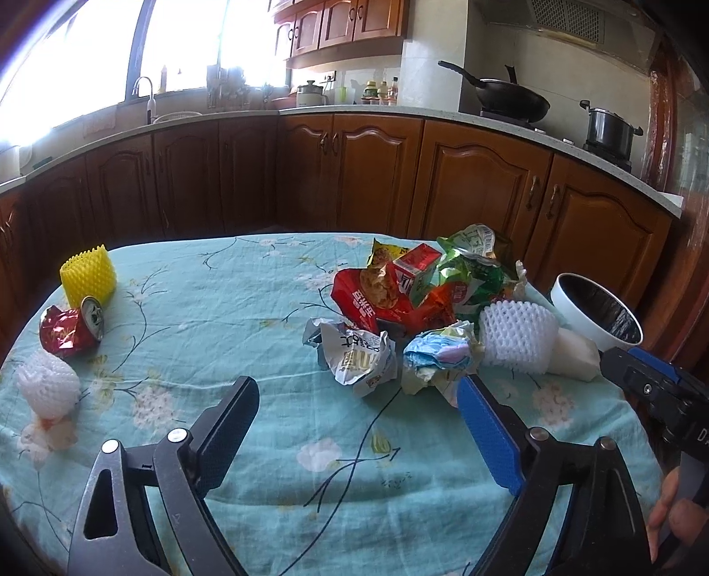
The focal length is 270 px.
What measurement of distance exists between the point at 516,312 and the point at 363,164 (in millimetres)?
1028

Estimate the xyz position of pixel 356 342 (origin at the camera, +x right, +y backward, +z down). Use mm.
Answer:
(-3, -216, 32)

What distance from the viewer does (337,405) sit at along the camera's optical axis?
0.702ft

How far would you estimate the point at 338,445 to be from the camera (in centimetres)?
18.5

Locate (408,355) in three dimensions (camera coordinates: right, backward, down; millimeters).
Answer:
(41, -226, 45)

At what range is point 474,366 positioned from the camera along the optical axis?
0.663ft

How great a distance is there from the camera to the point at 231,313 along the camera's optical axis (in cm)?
29.4

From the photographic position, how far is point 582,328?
0.30 metres

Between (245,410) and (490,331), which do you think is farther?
(490,331)

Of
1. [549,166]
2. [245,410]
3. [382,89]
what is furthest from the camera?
[382,89]

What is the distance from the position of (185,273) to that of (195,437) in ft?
1.22

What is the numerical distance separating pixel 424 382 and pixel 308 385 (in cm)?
9.9

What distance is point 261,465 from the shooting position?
0.16 m

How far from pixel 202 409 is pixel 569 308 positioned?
0.47 meters

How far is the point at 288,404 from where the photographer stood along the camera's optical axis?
210mm

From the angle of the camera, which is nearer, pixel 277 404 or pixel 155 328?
pixel 277 404

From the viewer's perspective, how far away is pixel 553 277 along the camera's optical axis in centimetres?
74.6

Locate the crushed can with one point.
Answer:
[73,326]
